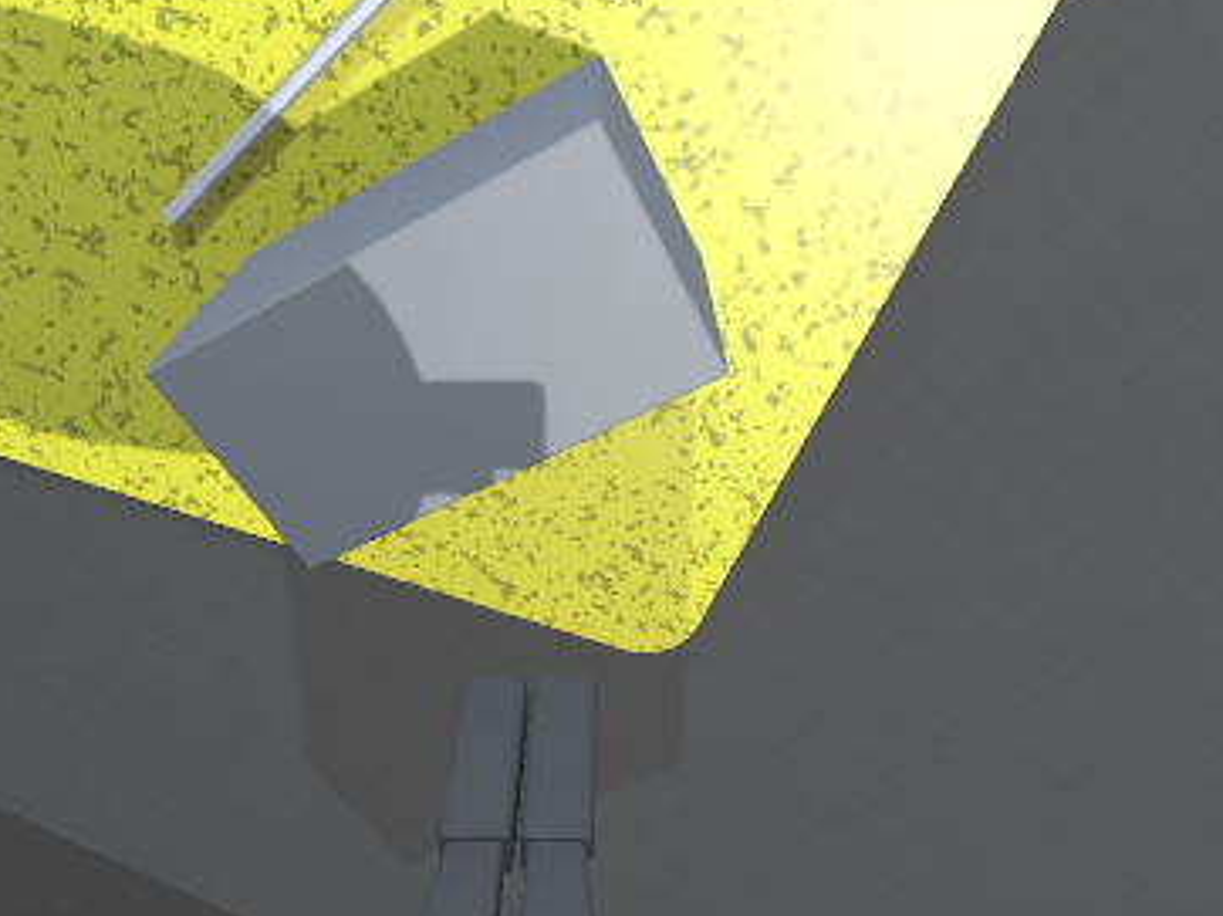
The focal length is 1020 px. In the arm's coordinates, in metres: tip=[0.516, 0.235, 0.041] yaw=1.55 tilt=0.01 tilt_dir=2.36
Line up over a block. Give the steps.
Block: pixel (451, 322)
Going straight down, the gripper lands at: (562, 358)
Error right in the image ≈ -0.014 m
Error up in the image ≈ 0.032 m
Image right, in the arm's axes = (cos(yaw), sin(yaw)) = (cos(1.55), sin(1.55)) = (0.021, 1.000)
Image up, in the arm's axes = (-sin(yaw), cos(yaw)) = (-1.000, 0.021)
Move = error right · image right + error up · image up = -0.014 · (0.021, 1.000) + 0.032 · (-1.000, 0.021) = (-0.032, -0.013) m
Target = tip + move = (0.516, 0.235) + (-0.032, -0.013) = (0.484, 0.222) m
Length of the move = √((-0.032)² + (-0.013)²) = 0.035 m
Already lined up (within 0.02 m)? 0.035 ≥ 0.02, so no
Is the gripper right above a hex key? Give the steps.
Hex key: pixel (336, 35)
Going straight down, the gripper lands at: (562, 358)
Error right in the image ≈ -0.039 m
Error up in the image ≈ 0.064 m
Image right, in the arm's axes = (cos(yaw), sin(yaw)) = (cos(1.55), sin(1.55)) = (0.021, 1.000)
Image up, in the arm's axes = (-sin(yaw), cos(yaw)) = (-1.000, 0.021)
Move = error right · image right + error up · image up = -0.039 · (0.021, 1.000) + 0.064 · (-1.000, 0.021) = (-0.065, -0.038) m
Target = tip + move = (0.516, 0.235) + (-0.065, -0.038) = (0.451, 0.197) m
Length of the move = √((-0.065)² + (-0.038)²) = 0.075 m
Lined up (within 0.02 m)? 0.075 ≥ 0.02, so no
